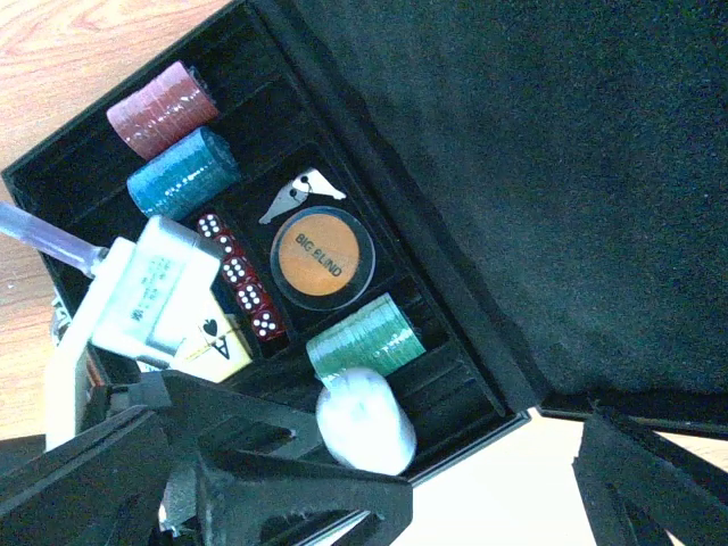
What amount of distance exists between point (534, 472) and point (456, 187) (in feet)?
0.551

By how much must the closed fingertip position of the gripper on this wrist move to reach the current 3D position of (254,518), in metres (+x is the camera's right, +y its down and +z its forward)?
(-0.029, 0.028, 0.016)

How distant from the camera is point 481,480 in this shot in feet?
0.839

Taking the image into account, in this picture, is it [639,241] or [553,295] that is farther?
[553,295]

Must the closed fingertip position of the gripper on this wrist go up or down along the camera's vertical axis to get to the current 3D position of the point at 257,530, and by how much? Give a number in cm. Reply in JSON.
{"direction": "down", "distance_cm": 3.2}

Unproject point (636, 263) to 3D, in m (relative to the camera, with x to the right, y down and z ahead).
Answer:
(0.086, -0.003, 0.140)

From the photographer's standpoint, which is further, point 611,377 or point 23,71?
point 23,71

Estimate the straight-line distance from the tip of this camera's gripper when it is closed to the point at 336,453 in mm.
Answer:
126

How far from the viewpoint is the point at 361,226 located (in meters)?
0.262

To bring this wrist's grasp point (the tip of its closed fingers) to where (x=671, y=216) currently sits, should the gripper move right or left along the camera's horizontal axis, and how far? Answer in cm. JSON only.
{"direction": "right", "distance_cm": 8.3}

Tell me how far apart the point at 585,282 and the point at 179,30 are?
31.0cm

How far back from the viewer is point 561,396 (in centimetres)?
21.0

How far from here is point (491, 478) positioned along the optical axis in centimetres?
25.5

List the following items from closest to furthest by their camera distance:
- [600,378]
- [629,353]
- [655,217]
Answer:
[655,217] → [629,353] → [600,378]

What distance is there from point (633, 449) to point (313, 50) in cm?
24.4

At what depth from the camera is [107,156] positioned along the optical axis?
300 millimetres

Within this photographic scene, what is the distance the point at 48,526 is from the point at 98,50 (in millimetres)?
357

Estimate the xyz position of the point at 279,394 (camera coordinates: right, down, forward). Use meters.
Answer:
(-0.052, 0.074, 0.272)

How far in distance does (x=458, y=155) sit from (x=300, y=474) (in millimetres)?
142

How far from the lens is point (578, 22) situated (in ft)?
0.377

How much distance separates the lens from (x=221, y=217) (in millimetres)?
274

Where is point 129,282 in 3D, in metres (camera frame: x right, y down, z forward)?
(-0.070, 0.003, 0.132)

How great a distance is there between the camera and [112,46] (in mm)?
318

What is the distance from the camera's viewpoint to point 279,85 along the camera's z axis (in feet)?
0.895

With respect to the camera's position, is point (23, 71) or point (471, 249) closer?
point (471, 249)

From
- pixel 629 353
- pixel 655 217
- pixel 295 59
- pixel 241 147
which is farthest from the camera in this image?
pixel 241 147
